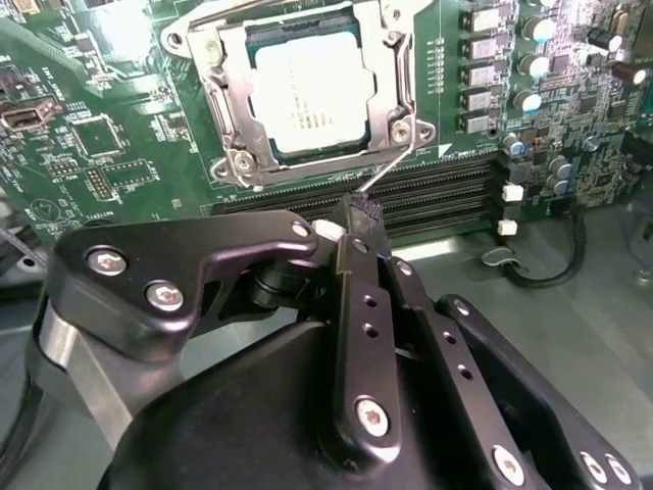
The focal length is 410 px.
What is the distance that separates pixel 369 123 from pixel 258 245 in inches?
3.65

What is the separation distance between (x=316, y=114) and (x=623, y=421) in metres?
0.16

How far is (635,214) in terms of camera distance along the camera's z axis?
0.21 m

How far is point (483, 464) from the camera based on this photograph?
6.4cm

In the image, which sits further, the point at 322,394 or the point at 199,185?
the point at 199,185

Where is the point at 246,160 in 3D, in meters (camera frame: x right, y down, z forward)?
(-0.034, -0.035, 0.174)

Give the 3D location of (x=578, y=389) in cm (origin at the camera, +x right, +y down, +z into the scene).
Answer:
(9.6, 5.6, 15.2)

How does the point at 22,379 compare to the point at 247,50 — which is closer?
the point at 247,50

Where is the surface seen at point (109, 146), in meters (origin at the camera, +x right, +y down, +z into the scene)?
(-0.092, -0.041, 0.171)

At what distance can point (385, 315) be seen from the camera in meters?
0.09

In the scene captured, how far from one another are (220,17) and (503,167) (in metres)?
0.13

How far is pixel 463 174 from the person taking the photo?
19.5cm

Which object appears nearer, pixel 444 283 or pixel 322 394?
pixel 322 394

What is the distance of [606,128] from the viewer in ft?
0.62

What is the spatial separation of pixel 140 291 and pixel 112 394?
1.7 centimetres

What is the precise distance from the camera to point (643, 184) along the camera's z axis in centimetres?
20.7

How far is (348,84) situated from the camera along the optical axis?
0.16 meters

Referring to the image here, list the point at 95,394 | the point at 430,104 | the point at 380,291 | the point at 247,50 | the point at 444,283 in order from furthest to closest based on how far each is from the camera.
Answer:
the point at 444,283, the point at 430,104, the point at 247,50, the point at 380,291, the point at 95,394

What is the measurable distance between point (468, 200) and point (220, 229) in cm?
14.4

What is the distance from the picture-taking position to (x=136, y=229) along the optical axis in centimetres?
8.4

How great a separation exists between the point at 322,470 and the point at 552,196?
20.2 cm

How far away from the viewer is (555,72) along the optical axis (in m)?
0.17

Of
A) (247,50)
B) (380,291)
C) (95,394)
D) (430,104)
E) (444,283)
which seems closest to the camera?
(95,394)
